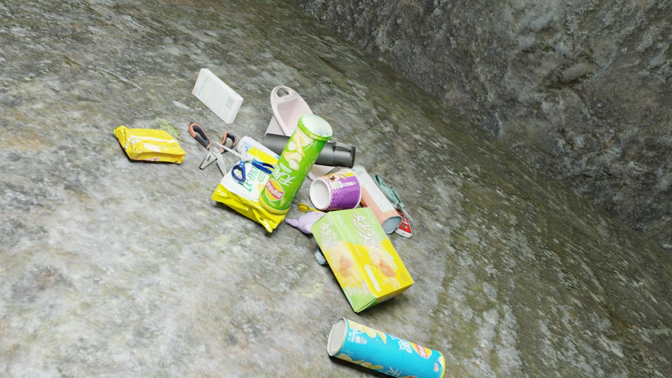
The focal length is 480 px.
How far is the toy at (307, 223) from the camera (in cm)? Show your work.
Edges: (287, 223), (324, 212)
True span across the line of sight ≈ 9.3 cm
Apparent span = √((324 - 287)² + (223 - 212)²) = 39 px
Depth = focal length · true span / apparent span = 480 · 9.3 / 39 = 114.5 cm
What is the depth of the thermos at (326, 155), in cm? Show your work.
Edges: (262, 144), (355, 156)
True span across the line of sight ≈ 24.8 cm
Apparent span = √((355 - 262)² + (156 - 144)²) = 94 px
Depth = focal length · true span / apparent span = 480 · 24.8 / 94 = 126.6 cm
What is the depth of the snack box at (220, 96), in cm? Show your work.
Edges: (197, 78), (237, 112)
True span across the line of sight ≈ 15.1 cm
Apparent span = √((237 - 197)² + (112 - 78)²) = 52 px
Depth = focal length · true span / apparent span = 480 · 15.1 / 52 = 139.4 cm
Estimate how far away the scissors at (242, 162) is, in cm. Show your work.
Edges: (218, 146), (272, 169)
True span across the line of sight ≈ 13.3 cm
Apparent span = √((272 - 218)² + (169 - 146)²) = 59 px
Depth = focal length · true span / apparent span = 480 · 13.3 / 59 = 108.2 cm
